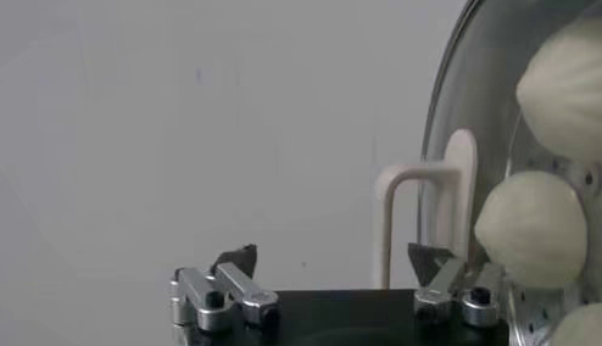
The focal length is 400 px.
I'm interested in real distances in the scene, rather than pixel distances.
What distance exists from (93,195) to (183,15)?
0.250 meters

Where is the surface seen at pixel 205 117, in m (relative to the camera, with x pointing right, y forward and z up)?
(-0.117, 0.493, 0.068)

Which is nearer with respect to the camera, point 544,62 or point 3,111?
point 544,62

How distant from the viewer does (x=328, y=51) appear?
0.480 m

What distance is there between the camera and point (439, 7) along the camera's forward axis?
0.470 metres

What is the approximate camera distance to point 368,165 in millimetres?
490

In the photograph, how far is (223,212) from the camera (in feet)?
1.644

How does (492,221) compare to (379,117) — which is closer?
(492,221)

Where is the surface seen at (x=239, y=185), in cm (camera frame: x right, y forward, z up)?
(-7.5, 49.8, -1.5)

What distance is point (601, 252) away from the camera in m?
0.226

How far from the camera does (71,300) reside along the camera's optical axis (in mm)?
518

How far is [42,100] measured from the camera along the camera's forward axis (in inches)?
19.76

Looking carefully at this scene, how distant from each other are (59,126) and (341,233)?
0.376 metres

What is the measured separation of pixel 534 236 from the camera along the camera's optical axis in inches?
9.40

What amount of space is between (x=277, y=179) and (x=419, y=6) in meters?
0.272

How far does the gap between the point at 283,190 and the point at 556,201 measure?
1.025ft
